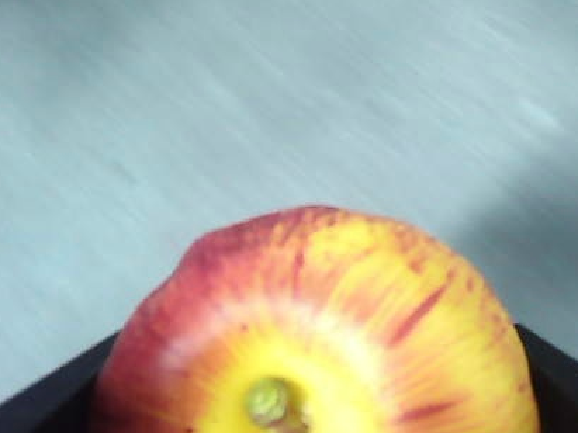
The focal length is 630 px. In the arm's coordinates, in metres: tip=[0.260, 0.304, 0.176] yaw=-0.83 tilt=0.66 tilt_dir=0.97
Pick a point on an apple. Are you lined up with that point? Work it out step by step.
Apple: pixel (317, 377)
Where the gripper would land, going straight down: (321, 348)
Gap right in the picture ≈ 0.005 m
Gap up in the picture ≈ -0.005 m
Picture right, in the arm's axes = (cos(yaw), sin(yaw)) = (cos(-0.83), sin(-0.83)) = (0.675, -0.738)
Picture up, in the arm's axes = (-sin(yaw), cos(yaw)) = (0.738, 0.675)
Move = gap right × picture right + gap up × picture up = 0.005 × (0.675, -0.738) + (-0.005) × (0.738, 0.675) = (0.000, -0.007) m
Target = tip + move = (0.260, 0.304) + (0.000, -0.007) = (0.260, 0.297) m
Length of the move = √(0.000² + (-0.007)²) = 0.007 m
Lined up (within 0.02 m)? 0.007 < 0.02, so yes
